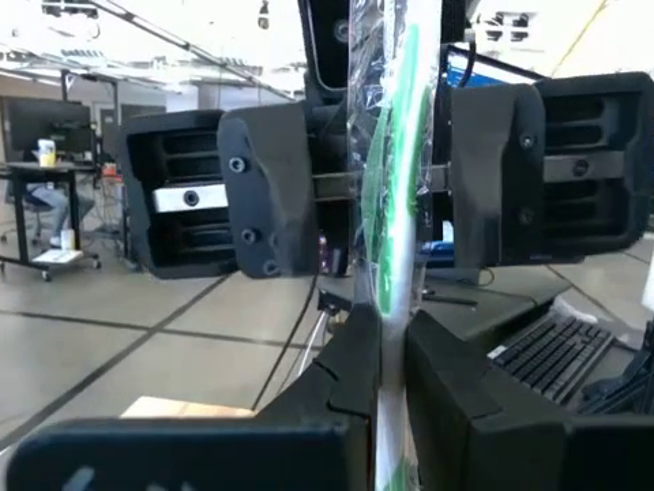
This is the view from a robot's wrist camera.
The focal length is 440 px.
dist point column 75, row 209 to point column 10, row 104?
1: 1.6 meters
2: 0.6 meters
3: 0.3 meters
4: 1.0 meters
4
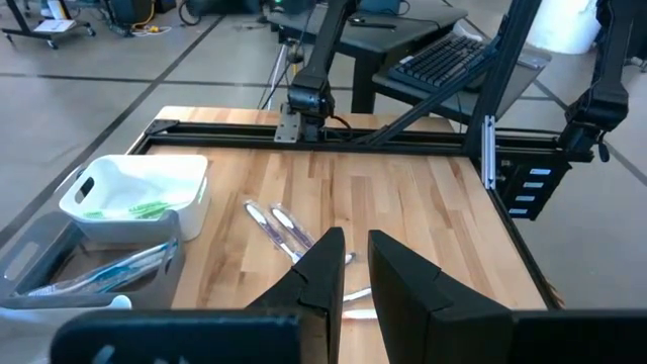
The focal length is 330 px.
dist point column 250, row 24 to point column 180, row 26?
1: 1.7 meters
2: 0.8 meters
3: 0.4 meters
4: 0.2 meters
2
